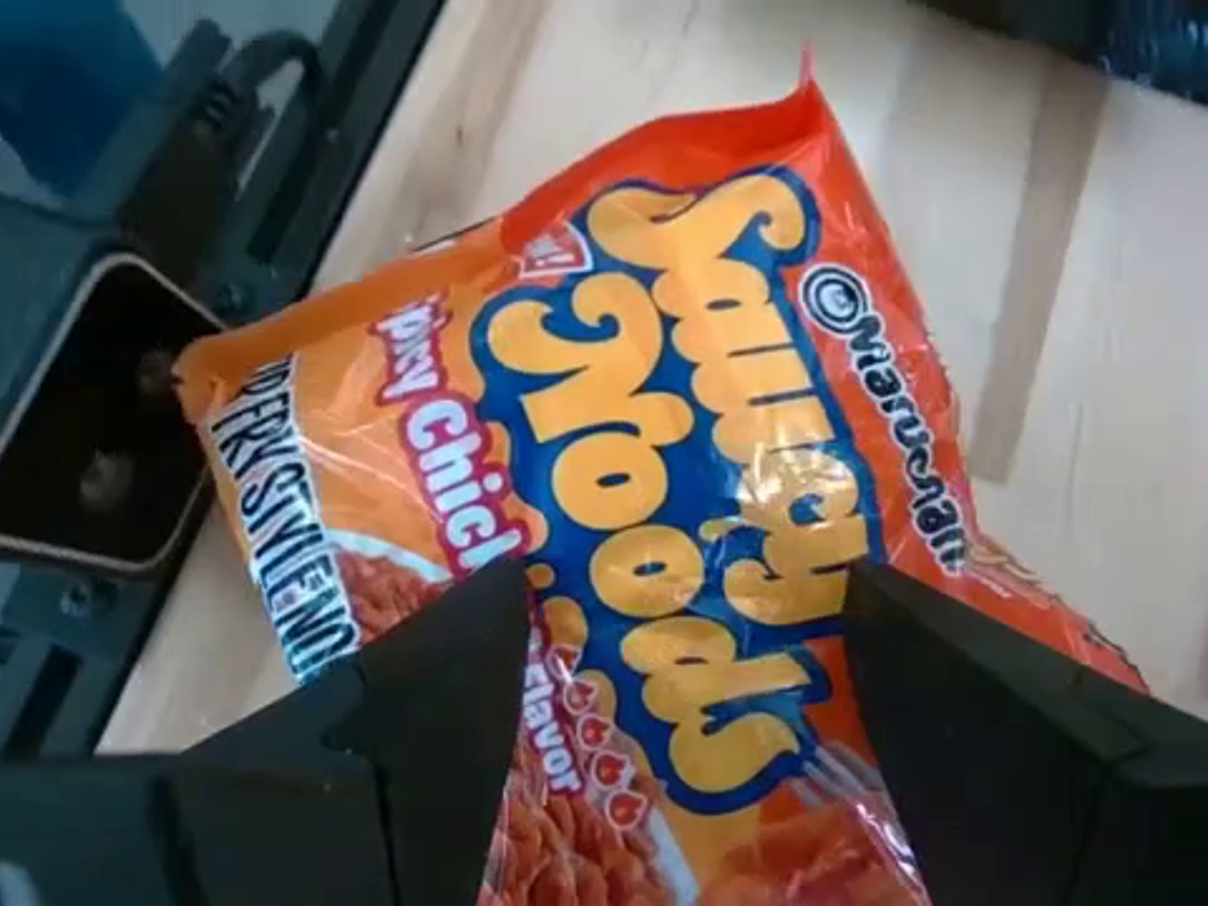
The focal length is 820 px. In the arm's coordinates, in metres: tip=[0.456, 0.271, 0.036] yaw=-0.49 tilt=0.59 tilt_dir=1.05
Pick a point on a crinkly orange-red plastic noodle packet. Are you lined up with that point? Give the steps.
Crinkly orange-red plastic noodle packet: at (678, 479)
Spot straight below the gripper: (700, 594)
Offset right in the image ≈ -0.003 m
Offset up in the image ≈ 0.013 m
Image right, in the arm's axes = (cos(yaw), sin(yaw)) = (cos(-0.49), sin(-0.49)) = (0.882, -0.471)
Image up, in the arm's axes = (-sin(yaw), cos(yaw)) = (0.471, 0.882)
Move = offset right × image right + offset up × image up = -0.003 × (0.882, -0.471) + 0.013 × (0.471, 0.882) = (0.003, 0.013) m
New position = tip + move = (0.456, 0.271) + (0.003, 0.013) = (0.459, 0.284) m
Distance to move = √(0.003² + 0.013²) = 0.013 m
Lined up (within 0.02 m)? 0.013 < 0.02, so yes
